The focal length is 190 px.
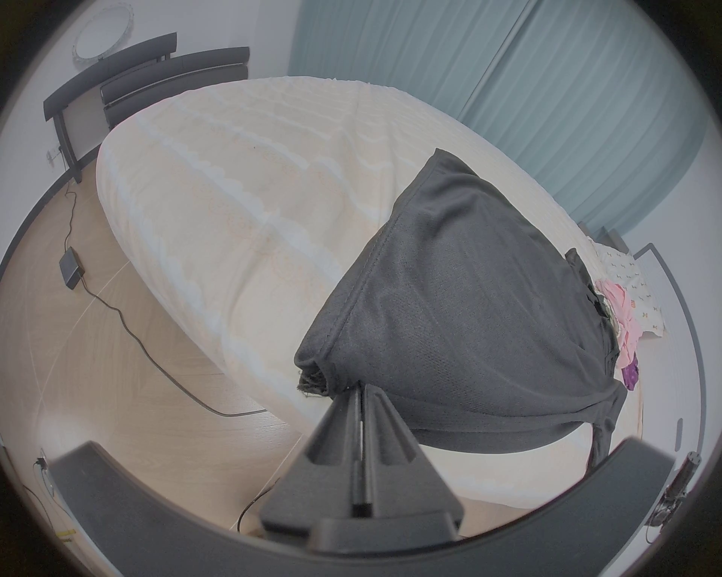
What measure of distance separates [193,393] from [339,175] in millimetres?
571

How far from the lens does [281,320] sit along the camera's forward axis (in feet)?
0.34

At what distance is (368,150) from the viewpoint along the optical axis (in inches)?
9.07

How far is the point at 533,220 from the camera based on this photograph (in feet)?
1.13

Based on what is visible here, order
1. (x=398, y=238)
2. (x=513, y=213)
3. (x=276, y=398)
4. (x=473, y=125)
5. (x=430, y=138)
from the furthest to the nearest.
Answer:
(x=473, y=125) > (x=430, y=138) > (x=513, y=213) > (x=398, y=238) > (x=276, y=398)

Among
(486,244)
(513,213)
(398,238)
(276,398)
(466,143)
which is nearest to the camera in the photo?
(276,398)

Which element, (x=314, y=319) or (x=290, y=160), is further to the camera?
(x=290, y=160)

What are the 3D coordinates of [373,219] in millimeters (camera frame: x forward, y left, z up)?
(160, -11, 58)

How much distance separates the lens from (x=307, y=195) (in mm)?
146

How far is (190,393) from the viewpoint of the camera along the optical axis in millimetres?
354

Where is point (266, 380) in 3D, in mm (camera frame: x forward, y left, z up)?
(96, 52, -51)

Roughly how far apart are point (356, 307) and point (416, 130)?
1.535ft

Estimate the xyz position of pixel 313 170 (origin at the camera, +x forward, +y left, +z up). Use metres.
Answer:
(0.151, 0.041, 0.103)

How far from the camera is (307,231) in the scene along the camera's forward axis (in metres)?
0.13

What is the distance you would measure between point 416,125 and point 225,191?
1.635ft

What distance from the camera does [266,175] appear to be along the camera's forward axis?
15.0 centimetres

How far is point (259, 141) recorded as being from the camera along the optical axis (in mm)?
174

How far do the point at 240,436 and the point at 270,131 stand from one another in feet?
1.96

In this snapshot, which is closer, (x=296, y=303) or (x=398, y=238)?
(x=296, y=303)

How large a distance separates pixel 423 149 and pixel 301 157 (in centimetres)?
24.5

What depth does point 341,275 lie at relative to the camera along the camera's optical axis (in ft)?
0.41

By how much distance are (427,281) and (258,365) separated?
12.4 centimetres
